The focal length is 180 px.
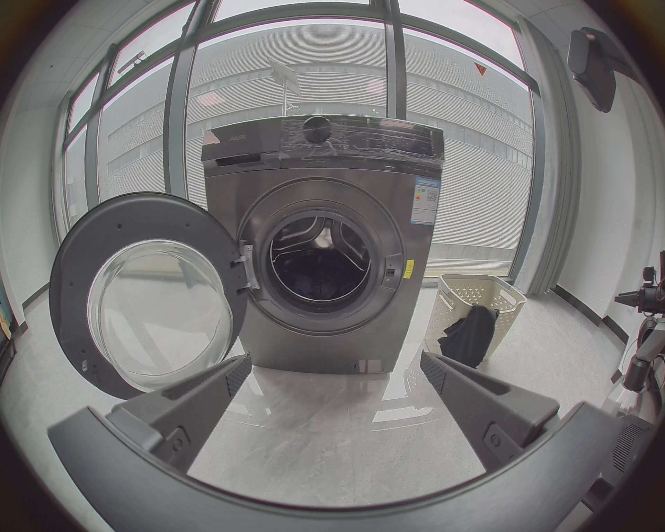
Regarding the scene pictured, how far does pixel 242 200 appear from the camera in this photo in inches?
15.49

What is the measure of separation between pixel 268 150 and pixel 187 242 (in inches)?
10.05

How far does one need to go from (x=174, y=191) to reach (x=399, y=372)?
1.690 meters

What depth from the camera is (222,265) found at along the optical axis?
0.377 m

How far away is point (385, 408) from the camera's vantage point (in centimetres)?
51.7

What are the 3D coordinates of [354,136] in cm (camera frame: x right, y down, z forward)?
(4.6, -27.0, 32.9)

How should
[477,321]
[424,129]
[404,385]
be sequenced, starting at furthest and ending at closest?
1. [404,385]
2. [477,321]
3. [424,129]

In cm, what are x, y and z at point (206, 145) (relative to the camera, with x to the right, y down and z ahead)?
(-30.6, -29.0, 33.0)

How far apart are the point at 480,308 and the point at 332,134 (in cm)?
67.1

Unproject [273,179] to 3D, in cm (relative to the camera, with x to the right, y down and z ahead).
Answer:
(-13.5, -19.3, 37.3)

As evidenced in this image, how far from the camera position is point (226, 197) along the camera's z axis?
0.390 meters

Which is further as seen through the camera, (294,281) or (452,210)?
(452,210)

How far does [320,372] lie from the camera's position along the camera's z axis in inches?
25.22

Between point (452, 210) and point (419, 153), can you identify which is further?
point (452, 210)

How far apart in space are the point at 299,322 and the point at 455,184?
1310mm

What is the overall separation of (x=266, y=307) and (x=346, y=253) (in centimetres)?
34.2

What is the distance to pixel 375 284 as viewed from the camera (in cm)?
48.1

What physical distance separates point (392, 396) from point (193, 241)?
0.776 meters

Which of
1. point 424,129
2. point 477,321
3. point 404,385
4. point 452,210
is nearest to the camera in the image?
point 424,129

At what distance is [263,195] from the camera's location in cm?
39.0

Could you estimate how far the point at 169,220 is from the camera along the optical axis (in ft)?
0.829

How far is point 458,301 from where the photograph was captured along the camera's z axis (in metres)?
0.556

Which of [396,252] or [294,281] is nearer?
[396,252]
